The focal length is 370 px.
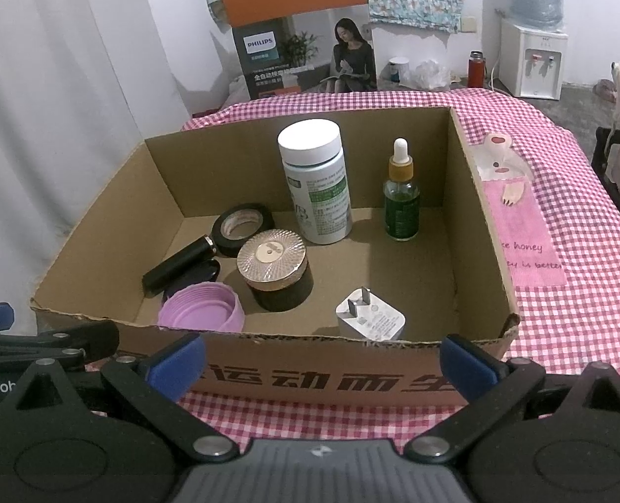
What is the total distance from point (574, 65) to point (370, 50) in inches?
45.98

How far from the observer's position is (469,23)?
4.452ft

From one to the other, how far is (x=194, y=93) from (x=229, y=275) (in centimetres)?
141.9

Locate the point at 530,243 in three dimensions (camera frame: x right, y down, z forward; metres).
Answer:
(0.215, -0.008, 0.316)

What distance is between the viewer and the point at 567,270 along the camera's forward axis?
0.288m

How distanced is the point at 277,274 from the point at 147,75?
1434 mm

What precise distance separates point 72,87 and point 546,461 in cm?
152.9

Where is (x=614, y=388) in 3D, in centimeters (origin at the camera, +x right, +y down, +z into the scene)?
(7.2, 3.3, 6.1)

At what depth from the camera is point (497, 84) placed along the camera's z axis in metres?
1.469

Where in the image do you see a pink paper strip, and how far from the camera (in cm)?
(522, 226), 33.1 cm

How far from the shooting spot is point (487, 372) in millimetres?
85

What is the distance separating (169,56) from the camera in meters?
1.297

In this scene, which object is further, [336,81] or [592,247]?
[336,81]

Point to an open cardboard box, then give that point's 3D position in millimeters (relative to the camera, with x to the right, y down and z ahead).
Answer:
(317, 384), at (4, 87, 231)

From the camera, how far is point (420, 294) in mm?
305

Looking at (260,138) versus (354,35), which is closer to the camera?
(260,138)

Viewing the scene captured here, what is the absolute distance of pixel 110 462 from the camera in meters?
0.048

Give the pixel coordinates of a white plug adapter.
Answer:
[371, 320]

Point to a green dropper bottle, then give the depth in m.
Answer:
(402, 196), 0.316 m

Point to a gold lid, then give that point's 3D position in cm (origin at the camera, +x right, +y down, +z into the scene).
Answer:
(275, 268), at (-2.8, 1.4, 29.8)

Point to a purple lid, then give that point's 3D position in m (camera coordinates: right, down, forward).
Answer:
[203, 313], at (-0.095, 0.055, 0.318)

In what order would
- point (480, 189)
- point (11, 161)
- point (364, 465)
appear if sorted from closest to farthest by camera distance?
point (364, 465) < point (480, 189) < point (11, 161)

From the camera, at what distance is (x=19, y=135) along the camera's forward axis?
2.991 feet
